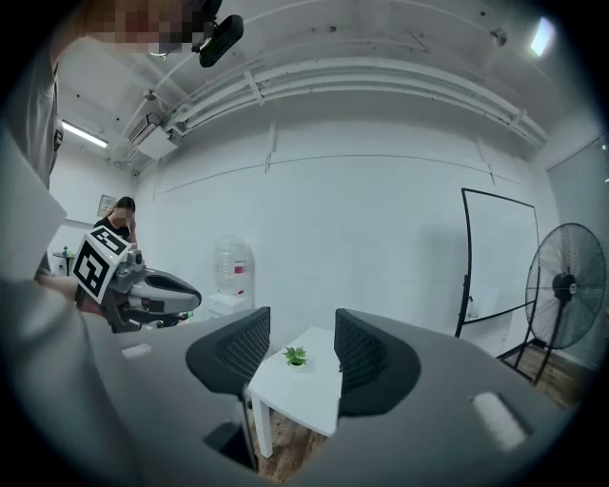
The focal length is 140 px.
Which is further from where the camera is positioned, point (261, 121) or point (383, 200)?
point (261, 121)

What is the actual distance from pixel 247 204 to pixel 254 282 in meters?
0.737

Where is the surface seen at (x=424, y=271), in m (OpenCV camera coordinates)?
(0.909, 0.234, 0.885)

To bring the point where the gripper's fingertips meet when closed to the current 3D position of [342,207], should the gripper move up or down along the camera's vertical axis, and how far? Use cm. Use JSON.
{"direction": "up", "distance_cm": 31.4}

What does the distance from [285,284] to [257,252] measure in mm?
385

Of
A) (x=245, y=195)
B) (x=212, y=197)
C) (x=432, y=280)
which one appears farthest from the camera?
(x=212, y=197)

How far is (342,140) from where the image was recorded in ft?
3.908

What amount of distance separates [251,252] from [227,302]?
1.575 ft

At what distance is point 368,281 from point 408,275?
312 millimetres

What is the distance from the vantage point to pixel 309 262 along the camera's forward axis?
44.22 inches

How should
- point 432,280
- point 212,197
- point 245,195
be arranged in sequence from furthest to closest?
point 212,197
point 245,195
point 432,280

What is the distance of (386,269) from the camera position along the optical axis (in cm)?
97.0

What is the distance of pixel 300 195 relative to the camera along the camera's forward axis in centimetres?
120.4

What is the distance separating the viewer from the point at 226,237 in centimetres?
107.3

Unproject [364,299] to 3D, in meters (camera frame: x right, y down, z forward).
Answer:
(0.453, 0.439, 0.985)

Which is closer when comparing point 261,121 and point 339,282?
point 339,282

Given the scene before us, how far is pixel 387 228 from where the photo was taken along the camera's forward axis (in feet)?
3.285

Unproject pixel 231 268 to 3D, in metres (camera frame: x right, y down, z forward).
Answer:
(-0.566, 0.220, 1.040)

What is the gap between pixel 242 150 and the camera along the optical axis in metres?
1.463

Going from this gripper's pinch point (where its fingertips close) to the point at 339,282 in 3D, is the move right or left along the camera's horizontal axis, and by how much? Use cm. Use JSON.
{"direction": "right", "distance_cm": 27.2}

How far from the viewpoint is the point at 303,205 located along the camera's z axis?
118.7 centimetres

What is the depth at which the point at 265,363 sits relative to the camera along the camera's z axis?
46.1 cm

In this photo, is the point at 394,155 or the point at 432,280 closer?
the point at 432,280

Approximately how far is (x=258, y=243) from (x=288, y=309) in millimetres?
627

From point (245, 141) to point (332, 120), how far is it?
1.052 m

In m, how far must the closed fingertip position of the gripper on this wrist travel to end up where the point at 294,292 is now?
1.085

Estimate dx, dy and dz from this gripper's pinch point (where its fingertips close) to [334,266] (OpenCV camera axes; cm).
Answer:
(23.7, 14.7, 96.6)
